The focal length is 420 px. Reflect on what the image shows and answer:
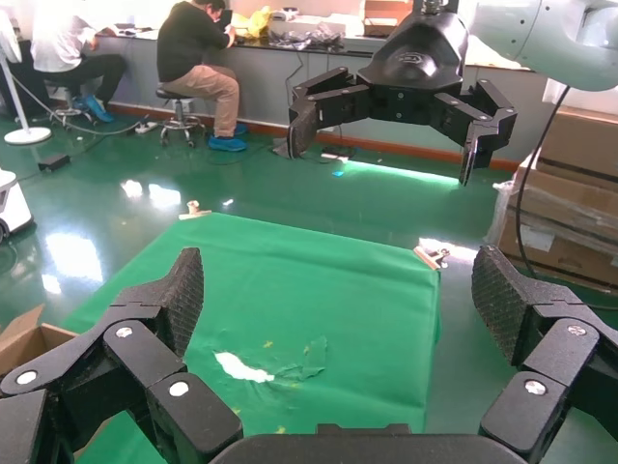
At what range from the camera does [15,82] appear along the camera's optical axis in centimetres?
345.0

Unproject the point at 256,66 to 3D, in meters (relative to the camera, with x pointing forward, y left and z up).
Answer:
(3.307, 0.412, 1.299)

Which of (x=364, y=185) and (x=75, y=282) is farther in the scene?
(x=364, y=185)

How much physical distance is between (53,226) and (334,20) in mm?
2207

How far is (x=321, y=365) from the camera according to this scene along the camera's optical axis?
632 millimetres

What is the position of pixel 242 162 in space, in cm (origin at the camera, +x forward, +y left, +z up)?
(310.1, 48.5, 50.6)

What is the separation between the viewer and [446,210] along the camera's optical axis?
8.370 ft

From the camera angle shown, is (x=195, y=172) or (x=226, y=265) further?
(x=195, y=172)

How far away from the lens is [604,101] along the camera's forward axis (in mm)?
1610

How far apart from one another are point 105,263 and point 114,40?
7.913ft

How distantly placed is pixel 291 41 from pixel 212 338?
287.5 cm

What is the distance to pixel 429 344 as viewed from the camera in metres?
0.675

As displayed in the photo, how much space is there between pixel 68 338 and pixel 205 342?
7.73 inches

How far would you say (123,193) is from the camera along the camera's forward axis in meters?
2.658

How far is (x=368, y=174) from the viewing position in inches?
116.77

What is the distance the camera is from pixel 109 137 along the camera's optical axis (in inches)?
135.02

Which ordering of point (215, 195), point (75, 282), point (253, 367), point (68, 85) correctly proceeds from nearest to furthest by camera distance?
point (253, 367) → point (75, 282) → point (215, 195) → point (68, 85)

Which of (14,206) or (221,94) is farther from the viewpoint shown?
(221,94)

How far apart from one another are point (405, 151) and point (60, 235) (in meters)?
2.383

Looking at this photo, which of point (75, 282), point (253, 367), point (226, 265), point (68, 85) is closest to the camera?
point (253, 367)

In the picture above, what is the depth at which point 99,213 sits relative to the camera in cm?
245.5

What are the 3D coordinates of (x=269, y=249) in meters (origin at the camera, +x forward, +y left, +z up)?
(0.882, 0.082, -0.038)

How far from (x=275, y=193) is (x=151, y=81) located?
1811mm
